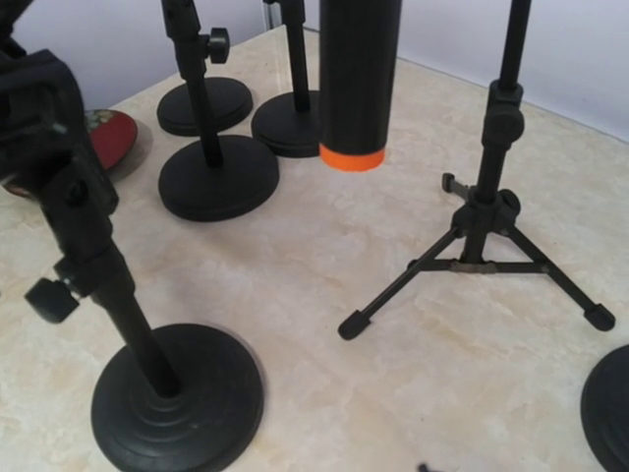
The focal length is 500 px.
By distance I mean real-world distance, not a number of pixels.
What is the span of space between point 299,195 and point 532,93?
13.10 inches

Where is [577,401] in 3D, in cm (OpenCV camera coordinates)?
(17.1, 10.6, 28.9)

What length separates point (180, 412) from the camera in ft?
0.937

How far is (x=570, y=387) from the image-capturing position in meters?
0.297

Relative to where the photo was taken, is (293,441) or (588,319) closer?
(293,441)

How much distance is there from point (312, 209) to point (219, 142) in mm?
106

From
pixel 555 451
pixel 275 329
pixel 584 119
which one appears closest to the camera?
pixel 555 451

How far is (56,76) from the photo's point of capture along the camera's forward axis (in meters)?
0.158

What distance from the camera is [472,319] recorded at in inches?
13.50

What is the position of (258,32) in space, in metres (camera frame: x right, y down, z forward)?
(-0.084, -0.336, 0.793)

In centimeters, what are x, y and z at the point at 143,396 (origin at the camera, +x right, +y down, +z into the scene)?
(-10.2, 9.9, 29.3)

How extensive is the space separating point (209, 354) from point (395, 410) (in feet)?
0.406

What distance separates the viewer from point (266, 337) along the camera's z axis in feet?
1.131

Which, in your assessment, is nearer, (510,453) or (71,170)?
(71,170)

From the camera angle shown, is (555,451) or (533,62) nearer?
(555,451)

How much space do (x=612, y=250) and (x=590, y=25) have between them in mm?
259

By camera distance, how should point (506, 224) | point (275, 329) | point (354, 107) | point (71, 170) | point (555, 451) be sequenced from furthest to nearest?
point (275, 329) > point (506, 224) > point (555, 451) > point (354, 107) > point (71, 170)

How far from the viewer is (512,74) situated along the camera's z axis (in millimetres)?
250

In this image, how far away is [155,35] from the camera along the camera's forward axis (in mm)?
642

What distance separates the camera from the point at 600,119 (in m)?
0.522

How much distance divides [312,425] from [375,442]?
40 millimetres

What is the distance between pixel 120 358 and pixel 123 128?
30.9 cm

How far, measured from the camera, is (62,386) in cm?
32.4
